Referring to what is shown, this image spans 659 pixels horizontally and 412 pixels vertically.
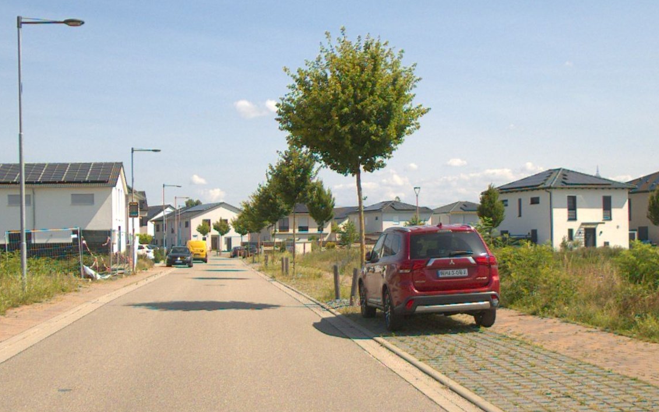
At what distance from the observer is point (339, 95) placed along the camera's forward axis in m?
20.7

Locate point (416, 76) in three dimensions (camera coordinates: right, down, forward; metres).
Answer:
(1.97, -2.80, 21.59)

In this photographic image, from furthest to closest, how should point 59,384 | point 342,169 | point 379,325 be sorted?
point 342,169
point 379,325
point 59,384

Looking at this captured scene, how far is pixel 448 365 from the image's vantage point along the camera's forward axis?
37.4 ft

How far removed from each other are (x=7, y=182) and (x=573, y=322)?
58.0m

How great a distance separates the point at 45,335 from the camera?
14.7 metres

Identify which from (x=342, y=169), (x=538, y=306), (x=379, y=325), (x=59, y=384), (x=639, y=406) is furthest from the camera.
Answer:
(x=342, y=169)

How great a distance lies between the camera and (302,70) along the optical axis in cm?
2160

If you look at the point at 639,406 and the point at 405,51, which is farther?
the point at 405,51

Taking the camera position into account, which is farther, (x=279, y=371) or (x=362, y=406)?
(x=279, y=371)

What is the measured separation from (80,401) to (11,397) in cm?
71

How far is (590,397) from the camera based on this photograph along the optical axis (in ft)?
29.1

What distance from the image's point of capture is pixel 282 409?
849cm

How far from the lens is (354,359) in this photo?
39.8 ft

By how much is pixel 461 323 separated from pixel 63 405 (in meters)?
8.96

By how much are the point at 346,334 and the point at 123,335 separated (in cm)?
362

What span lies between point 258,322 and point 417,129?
688 centimetres

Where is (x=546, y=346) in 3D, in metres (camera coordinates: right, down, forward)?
(2.91, 1.79, 12.75)

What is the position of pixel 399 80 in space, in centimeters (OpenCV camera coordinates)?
(161, -276, 2194)

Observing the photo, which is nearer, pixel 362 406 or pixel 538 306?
pixel 362 406

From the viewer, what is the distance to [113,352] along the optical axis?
12638 mm

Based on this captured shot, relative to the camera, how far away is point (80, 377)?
10.3 m

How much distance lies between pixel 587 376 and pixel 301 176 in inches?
1279
